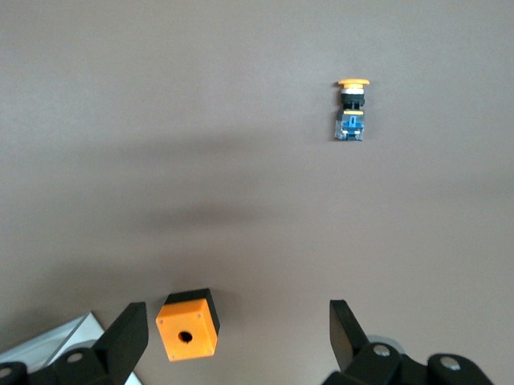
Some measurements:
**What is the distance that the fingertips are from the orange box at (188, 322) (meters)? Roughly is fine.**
0.33m

